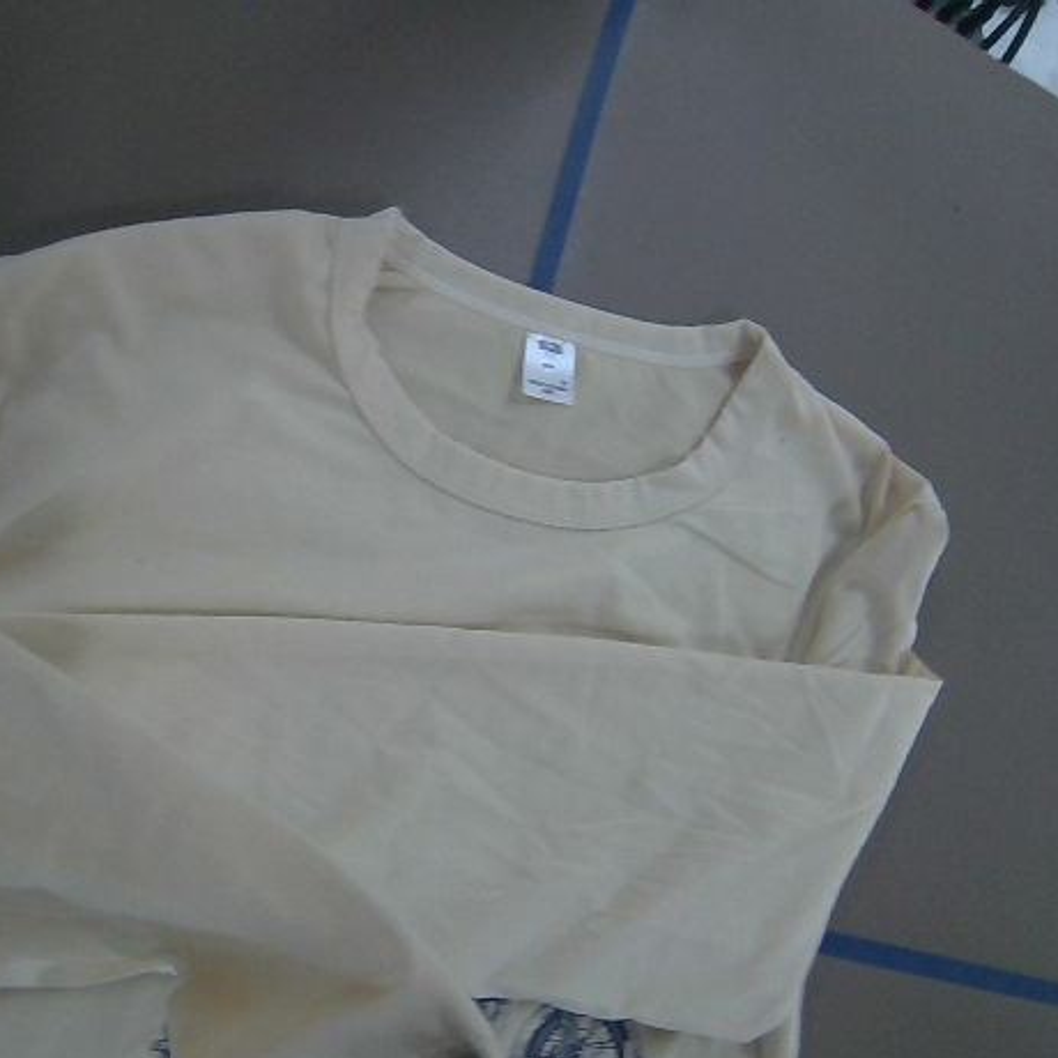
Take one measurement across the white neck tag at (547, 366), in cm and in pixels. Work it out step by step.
Real size ≈ 2.5 cm
Endpoints: (547, 336), (547, 399)
Apparent size = 399 - 336 = 63 px
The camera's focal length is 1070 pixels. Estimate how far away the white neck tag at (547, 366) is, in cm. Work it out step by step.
Depth = focal length * real size / apparent size = 1070 * 2.5 / 63 = 42.5 cm
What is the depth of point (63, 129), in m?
0.353
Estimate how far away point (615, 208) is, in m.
0.440
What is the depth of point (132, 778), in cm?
24.4
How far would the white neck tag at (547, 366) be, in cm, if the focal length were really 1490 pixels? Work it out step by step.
Depth = focal length * real size / apparent size = 1490 * 2.5 / 63 = 59.1 cm
